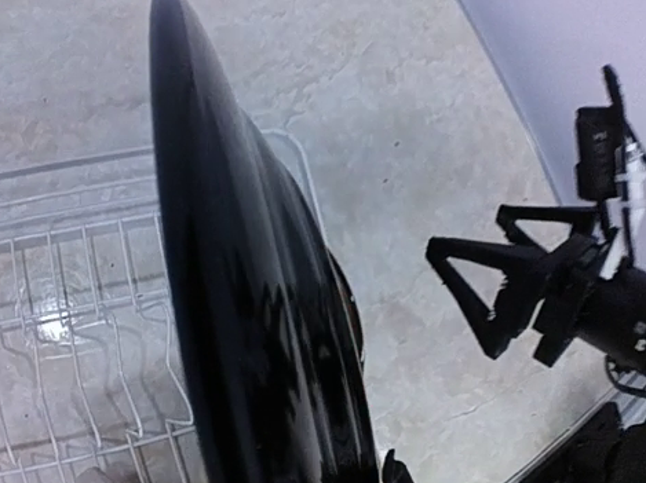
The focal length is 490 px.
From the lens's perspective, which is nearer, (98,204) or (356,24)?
(98,204)

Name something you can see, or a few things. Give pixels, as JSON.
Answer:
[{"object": "dark plate", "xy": [256, 363]}]

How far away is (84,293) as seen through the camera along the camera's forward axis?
0.359m

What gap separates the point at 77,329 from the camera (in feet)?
1.146

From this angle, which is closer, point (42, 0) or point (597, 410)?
point (42, 0)

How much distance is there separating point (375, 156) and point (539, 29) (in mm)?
345

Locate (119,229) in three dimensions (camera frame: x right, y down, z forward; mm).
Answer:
(-170, -10, 381)

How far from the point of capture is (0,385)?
0.314 m

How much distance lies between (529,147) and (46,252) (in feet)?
1.854

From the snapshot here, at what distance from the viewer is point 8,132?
361 millimetres

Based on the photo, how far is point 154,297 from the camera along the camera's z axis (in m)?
0.380

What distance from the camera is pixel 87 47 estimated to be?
15.99 inches

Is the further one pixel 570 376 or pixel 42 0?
pixel 570 376

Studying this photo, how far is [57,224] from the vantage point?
0.362m

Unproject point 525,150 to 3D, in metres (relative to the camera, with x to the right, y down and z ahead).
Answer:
(0.262, -0.118, 0.587)

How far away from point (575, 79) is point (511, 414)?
0.443 m

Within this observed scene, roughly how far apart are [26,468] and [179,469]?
0.126 meters

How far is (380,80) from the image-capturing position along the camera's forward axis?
1.714ft
